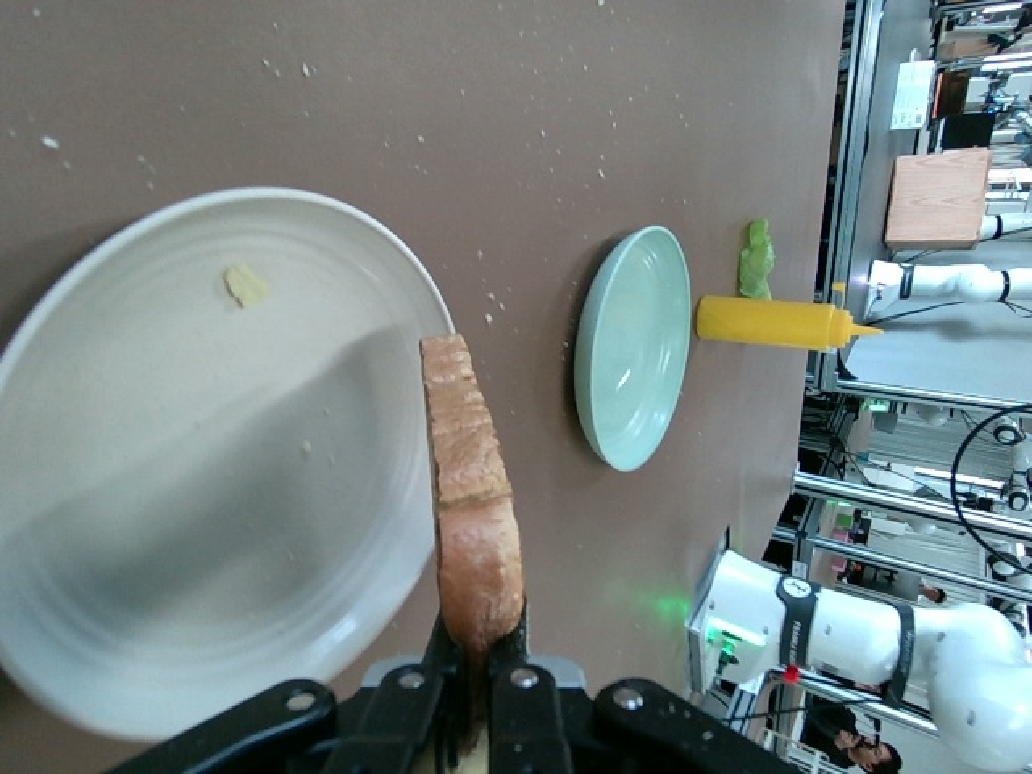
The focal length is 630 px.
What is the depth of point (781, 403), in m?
1.25
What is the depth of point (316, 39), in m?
0.24
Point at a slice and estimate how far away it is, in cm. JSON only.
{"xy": [473, 502], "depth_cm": 13.6}
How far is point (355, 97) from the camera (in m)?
0.26
